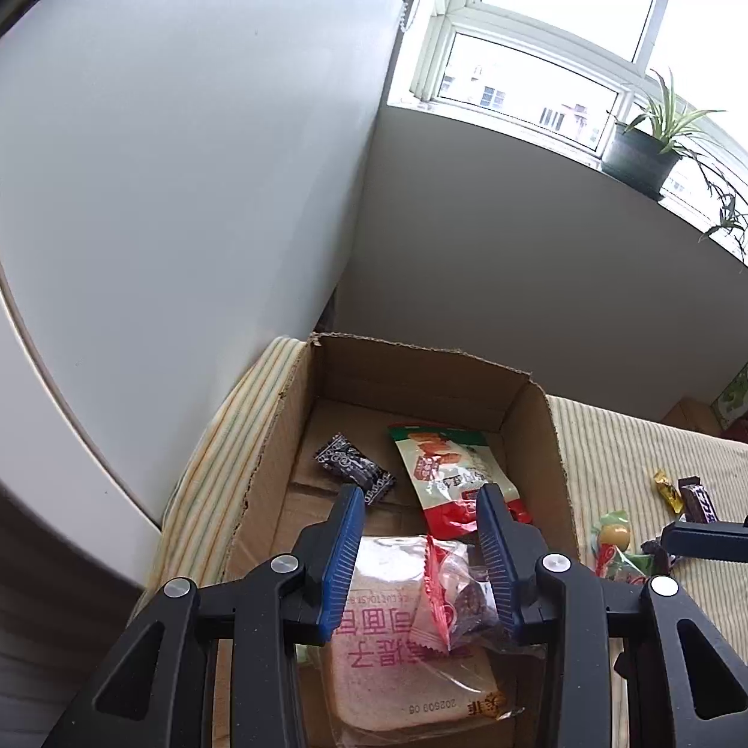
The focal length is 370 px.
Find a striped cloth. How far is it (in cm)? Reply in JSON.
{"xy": [637, 456], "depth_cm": 31.9}
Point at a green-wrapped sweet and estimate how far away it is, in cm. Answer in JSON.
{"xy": [613, 534], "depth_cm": 23.7}
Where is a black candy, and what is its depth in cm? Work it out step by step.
Pixel: (355, 468)
Endpoints: (325, 444), (384, 495)
Apparent span = √((384 - 325)² + (495 - 444)²) = 78 px
Real span ≈ 5.1 cm
Depth = focal length × real span / apparent span = 370 × 5.1 / 78 = 24.2 cm
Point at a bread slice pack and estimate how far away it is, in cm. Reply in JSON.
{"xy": [409, 672], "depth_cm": 12.9}
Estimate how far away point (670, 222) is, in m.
0.550
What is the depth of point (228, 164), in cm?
16.2
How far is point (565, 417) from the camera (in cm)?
32.9
